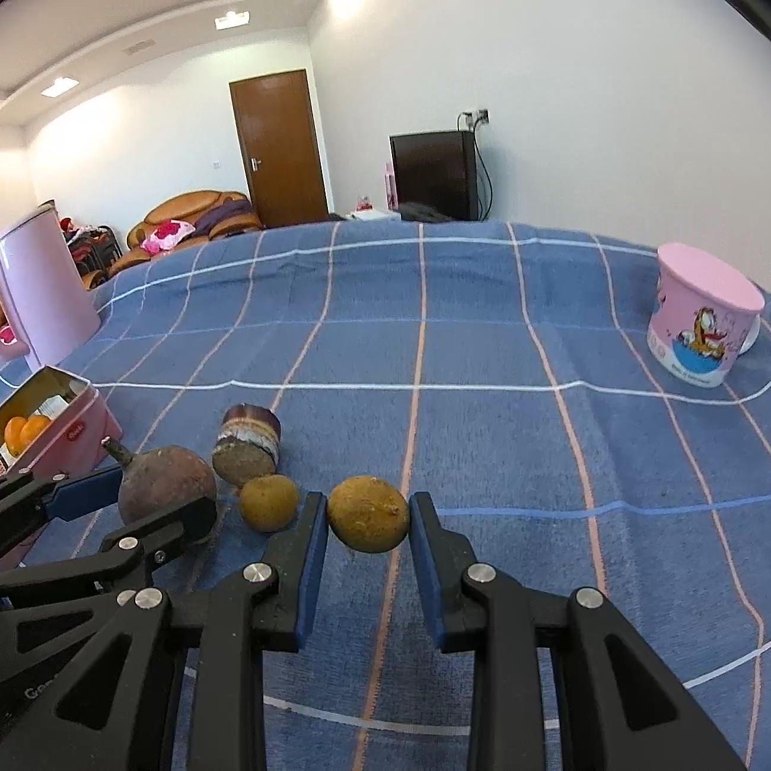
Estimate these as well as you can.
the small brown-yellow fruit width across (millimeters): 25
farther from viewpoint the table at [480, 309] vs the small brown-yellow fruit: table
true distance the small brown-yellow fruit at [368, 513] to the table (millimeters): 241
